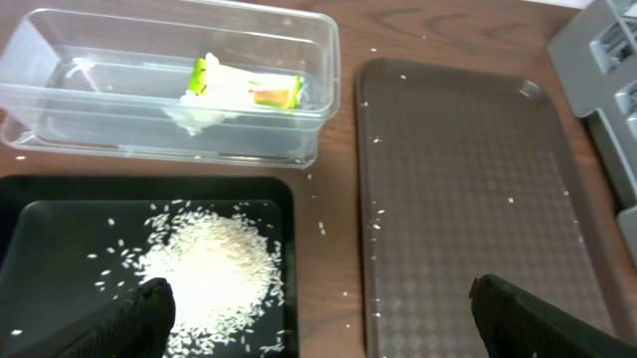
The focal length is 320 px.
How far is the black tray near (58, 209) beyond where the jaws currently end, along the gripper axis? approximately 19.8 centimeters
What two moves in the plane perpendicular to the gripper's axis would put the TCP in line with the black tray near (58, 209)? 25.8 centimeters to the left and 9.3 centimeters down
